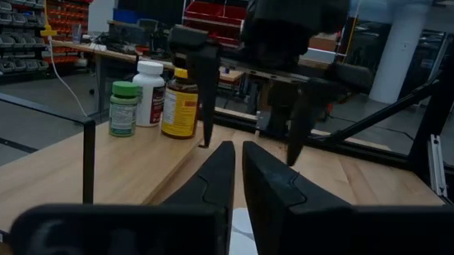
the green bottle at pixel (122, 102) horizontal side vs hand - left
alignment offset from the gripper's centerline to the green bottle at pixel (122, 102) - left: 17.8 cm, down: 9.3 cm
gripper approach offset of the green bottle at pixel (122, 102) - 34.9 cm
